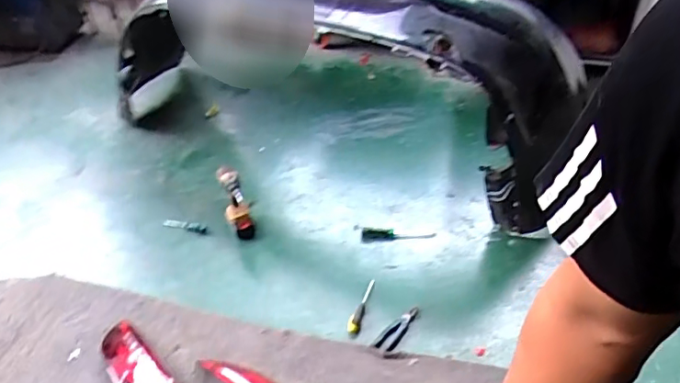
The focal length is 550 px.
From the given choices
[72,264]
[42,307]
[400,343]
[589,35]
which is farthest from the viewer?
[589,35]

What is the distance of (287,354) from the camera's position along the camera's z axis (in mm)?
1616

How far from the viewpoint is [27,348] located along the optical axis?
64.20 inches

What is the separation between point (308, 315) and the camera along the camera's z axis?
176.8cm

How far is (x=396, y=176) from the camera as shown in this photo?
2210 mm

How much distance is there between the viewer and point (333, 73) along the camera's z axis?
2563 mm

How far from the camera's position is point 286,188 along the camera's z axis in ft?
7.307

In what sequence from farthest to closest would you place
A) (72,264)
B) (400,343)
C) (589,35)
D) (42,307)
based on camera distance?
1. (589,35)
2. (72,264)
3. (42,307)
4. (400,343)

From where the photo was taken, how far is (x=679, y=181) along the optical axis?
0.239 metres

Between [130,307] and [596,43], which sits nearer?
[130,307]

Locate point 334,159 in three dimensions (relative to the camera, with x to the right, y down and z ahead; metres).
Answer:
(-0.021, -0.135, 2.325)

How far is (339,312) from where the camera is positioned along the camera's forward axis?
175.5 cm

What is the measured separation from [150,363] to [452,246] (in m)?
1.021

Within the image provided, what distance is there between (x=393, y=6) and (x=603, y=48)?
3.626ft

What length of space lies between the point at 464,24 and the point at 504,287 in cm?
82.6

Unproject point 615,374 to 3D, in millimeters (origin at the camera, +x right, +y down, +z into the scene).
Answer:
(231, 153, 453)

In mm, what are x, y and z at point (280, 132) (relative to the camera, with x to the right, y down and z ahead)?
(-264, -263, 2476)

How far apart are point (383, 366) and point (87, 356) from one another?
86.9cm

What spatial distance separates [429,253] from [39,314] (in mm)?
1296

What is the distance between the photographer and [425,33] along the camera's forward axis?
5.232ft

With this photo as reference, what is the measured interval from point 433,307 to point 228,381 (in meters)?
0.642

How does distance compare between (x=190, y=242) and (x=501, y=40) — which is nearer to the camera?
(x=501, y=40)

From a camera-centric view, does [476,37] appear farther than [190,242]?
No
